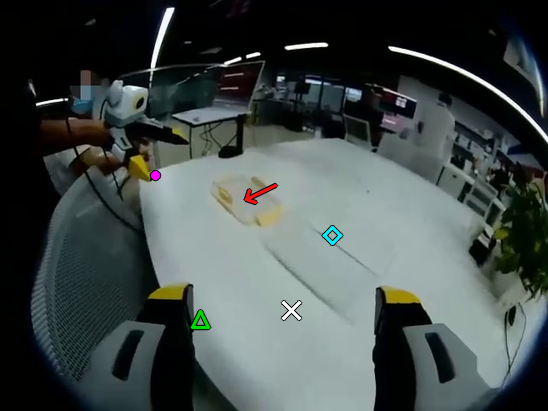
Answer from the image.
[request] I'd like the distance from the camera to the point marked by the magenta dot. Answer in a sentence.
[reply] The distance from the camera to the point marked by the magenta dot is 48.2 cm.
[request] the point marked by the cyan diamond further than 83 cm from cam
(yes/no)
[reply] No.
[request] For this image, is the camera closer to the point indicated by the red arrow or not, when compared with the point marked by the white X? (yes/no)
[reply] No.
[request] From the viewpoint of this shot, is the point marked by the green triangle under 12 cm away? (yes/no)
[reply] No.
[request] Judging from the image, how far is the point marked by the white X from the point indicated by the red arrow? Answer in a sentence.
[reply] The straight-line distance between the point marked by the white X and the point indicated by the red arrow is 27.0 cm.
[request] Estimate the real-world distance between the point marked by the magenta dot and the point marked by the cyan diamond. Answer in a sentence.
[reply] The point marked by the magenta dot and the point marked by the cyan diamond are 55.6 cm apart.
